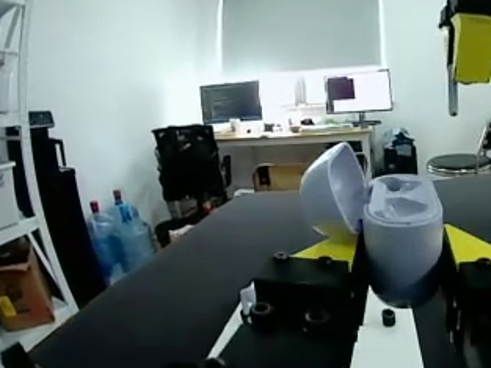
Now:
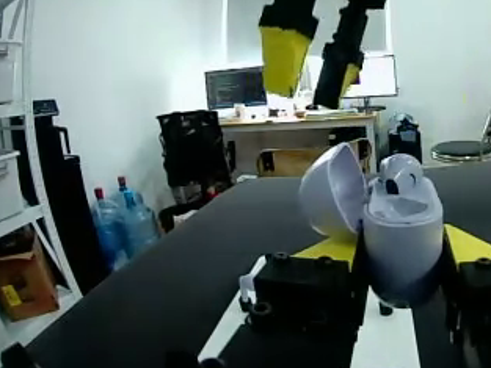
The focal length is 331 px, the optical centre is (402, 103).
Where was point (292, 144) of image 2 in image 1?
[288, 159]
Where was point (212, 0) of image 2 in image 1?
[208, 14]
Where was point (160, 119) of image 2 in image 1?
[156, 133]
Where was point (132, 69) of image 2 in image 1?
[127, 82]
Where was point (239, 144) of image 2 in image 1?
[234, 159]
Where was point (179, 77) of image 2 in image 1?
[174, 92]
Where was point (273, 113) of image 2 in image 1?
[268, 128]
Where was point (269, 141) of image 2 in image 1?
[264, 156]
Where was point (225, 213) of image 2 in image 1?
[223, 223]
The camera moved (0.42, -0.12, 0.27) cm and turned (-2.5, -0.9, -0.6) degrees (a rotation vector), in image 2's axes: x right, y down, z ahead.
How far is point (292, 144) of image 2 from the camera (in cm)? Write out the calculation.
In image 1: (288, 159)
Lens distortion: too large to triangulate
Depth by eye ≈ 269.7 cm
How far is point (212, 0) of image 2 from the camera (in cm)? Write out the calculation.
In image 1: (208, 14)
Lens distortion: too large to triangulate
Depth by eye ≈ 273.7 cm
